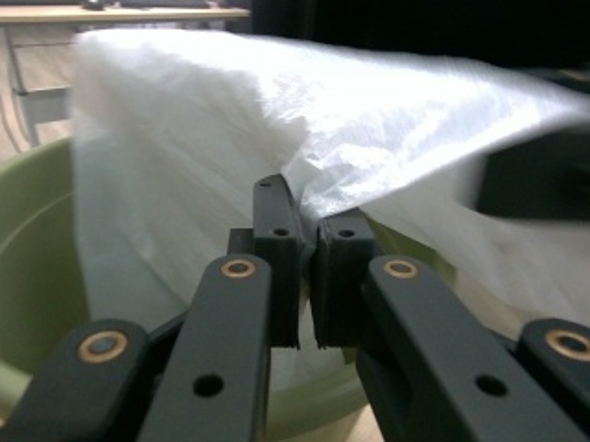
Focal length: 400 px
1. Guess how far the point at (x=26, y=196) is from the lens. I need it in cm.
19.6 cm
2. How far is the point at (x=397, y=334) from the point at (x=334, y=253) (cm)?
2.4 cm
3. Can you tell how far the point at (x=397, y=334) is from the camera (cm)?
6.4 cm
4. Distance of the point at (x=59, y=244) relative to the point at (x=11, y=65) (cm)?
173.2 cm
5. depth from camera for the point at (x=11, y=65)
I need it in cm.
149.5 cm
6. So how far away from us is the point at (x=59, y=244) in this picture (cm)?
21.6 cm
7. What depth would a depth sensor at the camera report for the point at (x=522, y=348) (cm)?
6.4 cm
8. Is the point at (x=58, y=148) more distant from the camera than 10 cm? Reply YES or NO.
YES
